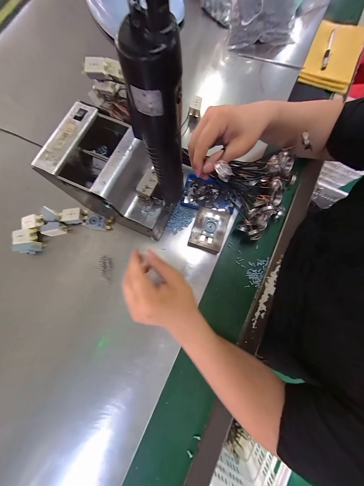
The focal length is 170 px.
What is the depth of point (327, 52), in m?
0.451
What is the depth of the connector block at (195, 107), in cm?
39.1
